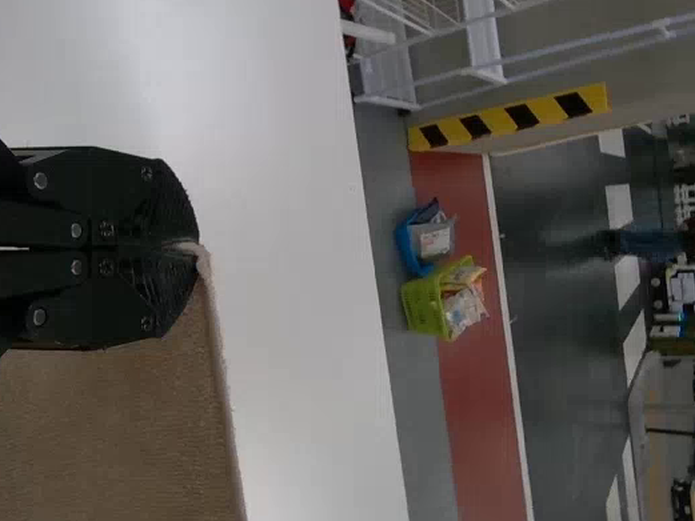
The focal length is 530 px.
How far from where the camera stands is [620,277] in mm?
6155

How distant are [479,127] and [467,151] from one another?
0.52 metres

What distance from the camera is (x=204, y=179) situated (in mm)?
361

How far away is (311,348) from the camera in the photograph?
17.08 inches

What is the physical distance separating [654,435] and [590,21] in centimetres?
661.0

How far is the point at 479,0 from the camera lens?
1694mm

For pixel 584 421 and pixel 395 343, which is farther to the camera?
pixel 584 421

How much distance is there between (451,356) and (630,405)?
4.68 meters

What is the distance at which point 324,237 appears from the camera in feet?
1.50

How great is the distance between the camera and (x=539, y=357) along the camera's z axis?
11.304 ft

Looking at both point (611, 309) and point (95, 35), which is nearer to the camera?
point (95, 35)

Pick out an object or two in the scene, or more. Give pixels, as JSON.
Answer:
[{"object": "towel", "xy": [108, 452]}]

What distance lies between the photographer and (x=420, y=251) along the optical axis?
2.08 m

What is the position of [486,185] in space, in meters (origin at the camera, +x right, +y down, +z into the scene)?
(0.783, -0.423, 2.915)

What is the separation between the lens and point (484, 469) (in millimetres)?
2613

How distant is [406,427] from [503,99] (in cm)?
131.9

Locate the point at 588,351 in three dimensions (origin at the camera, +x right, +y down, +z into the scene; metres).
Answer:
(2.170, 0.817, 4.613)

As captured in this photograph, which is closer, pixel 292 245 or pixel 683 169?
pixel 292 245
